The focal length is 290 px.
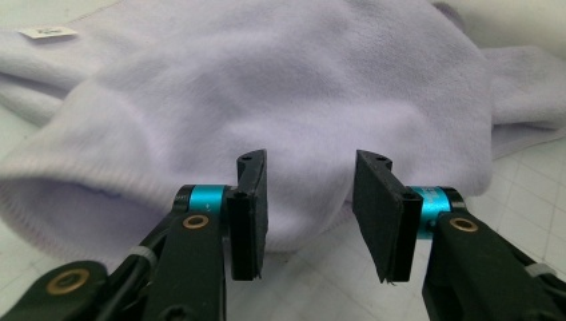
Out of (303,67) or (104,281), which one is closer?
(104,281)

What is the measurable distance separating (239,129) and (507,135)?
18.6cm

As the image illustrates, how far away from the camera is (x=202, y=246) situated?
0.063 m

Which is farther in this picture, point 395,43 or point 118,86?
point 395,43

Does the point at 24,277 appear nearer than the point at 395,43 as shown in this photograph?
Yes

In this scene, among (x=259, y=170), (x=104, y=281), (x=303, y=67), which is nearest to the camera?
(x=104, y=281)

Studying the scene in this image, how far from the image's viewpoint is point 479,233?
0.067m

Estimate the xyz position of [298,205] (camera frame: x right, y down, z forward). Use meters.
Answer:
(0.005, 0.016, 0.105)

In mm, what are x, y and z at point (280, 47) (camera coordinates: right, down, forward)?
(-1, -58, 147)

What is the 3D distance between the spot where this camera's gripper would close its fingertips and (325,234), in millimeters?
46

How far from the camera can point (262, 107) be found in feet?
0.424

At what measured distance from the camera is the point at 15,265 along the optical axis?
0.126 m

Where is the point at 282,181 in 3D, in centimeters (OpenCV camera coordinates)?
(0.0, 0.7, 10.5)

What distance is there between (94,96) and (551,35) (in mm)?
379

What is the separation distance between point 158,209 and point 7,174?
0.152 feet

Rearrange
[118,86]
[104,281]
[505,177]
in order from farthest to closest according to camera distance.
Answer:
[505,177], [118,86], [104,281]

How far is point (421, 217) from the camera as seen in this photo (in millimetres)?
77

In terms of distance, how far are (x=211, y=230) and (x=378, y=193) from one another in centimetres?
4.7

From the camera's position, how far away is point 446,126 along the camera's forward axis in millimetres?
145

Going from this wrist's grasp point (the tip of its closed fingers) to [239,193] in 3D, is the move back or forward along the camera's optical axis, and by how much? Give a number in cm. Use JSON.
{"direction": "back", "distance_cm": 3.9}

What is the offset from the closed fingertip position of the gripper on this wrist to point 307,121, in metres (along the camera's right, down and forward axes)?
(0.001, -0.025, 0.015)

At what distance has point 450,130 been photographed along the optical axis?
0.143m

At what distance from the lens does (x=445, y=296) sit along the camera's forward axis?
0.065 m

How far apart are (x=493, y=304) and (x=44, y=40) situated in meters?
0.271

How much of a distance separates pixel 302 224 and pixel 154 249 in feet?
0.176

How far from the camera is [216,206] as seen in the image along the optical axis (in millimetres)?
77

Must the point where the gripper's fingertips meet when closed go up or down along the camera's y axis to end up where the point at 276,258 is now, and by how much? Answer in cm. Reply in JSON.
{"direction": "down", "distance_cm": 3.9}
